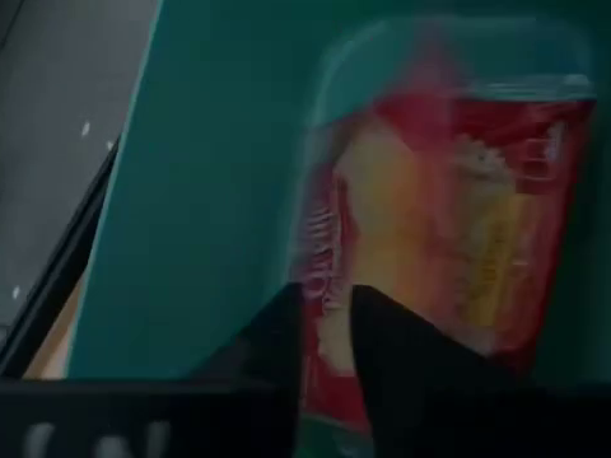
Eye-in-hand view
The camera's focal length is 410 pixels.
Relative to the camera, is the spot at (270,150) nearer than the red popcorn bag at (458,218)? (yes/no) no
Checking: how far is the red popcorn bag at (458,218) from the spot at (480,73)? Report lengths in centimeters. 8.0 centimeters
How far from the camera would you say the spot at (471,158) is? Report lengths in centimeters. 18.1 centimeters
